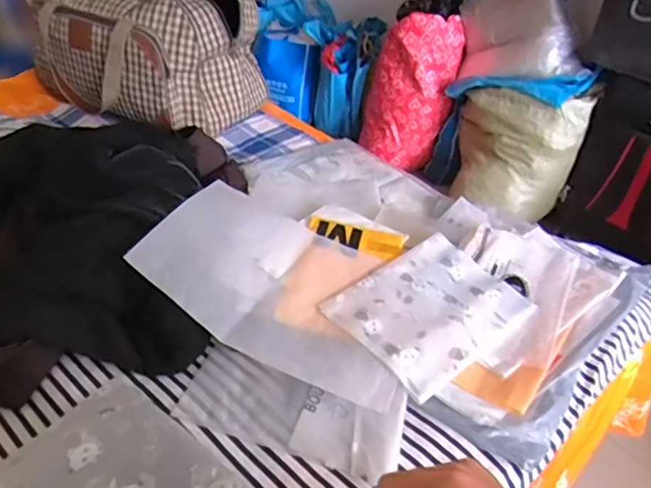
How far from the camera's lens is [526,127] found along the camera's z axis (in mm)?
1622

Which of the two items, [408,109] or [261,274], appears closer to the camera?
[261,274]

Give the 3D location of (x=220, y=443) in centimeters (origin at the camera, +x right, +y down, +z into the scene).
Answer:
(-13.0, 24.8, 70.4)

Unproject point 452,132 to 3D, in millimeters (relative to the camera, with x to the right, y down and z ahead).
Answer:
(404, -356, 1859)

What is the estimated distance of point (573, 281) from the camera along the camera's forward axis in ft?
3.082

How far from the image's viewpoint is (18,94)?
53.40 inches

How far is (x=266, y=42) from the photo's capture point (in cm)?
214.3

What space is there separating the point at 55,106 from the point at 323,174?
69.7 cm

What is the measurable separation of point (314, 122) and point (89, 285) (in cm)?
155.1

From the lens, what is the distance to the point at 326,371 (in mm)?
758

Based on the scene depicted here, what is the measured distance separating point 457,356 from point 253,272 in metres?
0.315

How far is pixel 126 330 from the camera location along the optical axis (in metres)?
0.784

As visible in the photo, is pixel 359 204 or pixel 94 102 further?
pixel 94 102

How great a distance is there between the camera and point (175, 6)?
1145 millimetres

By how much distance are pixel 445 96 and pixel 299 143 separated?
747 millimetres

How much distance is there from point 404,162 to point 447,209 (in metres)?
0.934

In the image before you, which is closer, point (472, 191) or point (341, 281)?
point (341, 281)

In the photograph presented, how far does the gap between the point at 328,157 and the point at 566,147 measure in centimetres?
79.7

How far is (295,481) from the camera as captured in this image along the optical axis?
67.5 centimetres

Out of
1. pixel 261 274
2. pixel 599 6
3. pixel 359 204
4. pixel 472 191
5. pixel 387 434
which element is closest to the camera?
pixel 387 434

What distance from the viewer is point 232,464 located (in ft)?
2.253

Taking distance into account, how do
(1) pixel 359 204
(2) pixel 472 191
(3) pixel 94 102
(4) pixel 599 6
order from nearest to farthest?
(1) pixel 359 204 → (3) pixel 94 102 → (4) pixel 599 6 → (2) pixel 472 191

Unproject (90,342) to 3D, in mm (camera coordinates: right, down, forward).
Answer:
(-324, 136, 773)
